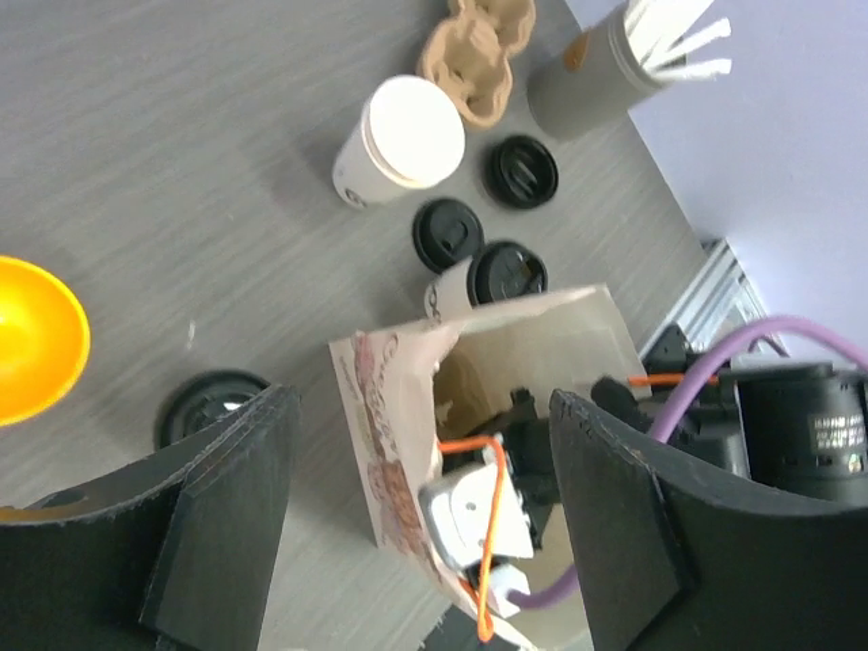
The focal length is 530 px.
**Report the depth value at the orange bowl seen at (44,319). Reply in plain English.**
I'd estimate 381 millimetres.

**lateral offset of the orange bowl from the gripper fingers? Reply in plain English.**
Something like 278 millimetres to the left.

